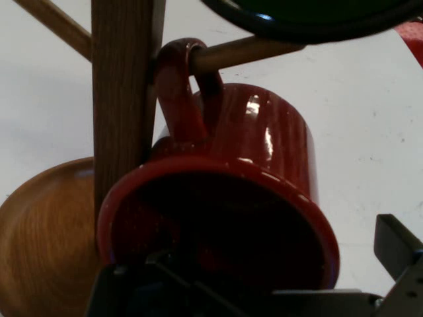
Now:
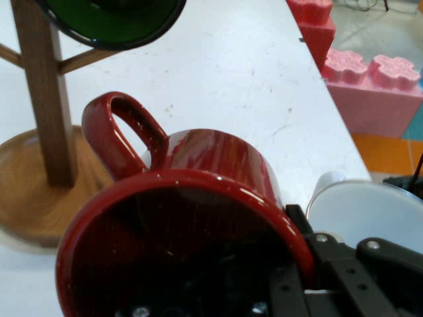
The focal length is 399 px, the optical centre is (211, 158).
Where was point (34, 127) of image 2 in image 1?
[92, 155]
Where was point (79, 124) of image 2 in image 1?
hidden
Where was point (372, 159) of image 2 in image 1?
out of view
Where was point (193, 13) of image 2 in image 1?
hidden
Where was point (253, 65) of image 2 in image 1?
[372, 103]
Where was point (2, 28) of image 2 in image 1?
hidden
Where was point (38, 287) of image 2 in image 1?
out of view
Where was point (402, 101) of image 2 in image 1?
out of view
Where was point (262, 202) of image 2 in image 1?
moved
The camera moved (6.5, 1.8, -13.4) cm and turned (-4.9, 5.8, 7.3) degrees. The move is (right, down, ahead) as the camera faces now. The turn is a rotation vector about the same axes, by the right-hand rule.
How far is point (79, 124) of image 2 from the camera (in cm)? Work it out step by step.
Same point in image 1: hidden, so can't triangulate
Depth by eye ≈ 46.7 cm
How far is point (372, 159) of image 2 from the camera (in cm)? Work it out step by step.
Same point in image 1: out of view, so can't triangulate
Depth by eye ≈ 127.6 cm
